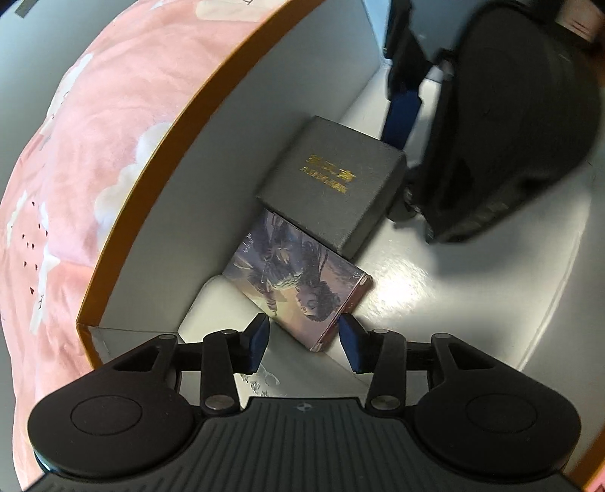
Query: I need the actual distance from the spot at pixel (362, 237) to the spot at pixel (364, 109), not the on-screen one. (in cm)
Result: 11.9 centimeters
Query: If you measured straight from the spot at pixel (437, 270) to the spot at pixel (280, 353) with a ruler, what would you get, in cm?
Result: 11.0 centimeters
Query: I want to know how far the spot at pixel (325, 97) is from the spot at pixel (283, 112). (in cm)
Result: 4.2 centimeters
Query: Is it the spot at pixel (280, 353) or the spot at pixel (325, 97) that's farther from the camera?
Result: the spot at pixel (325, 97)
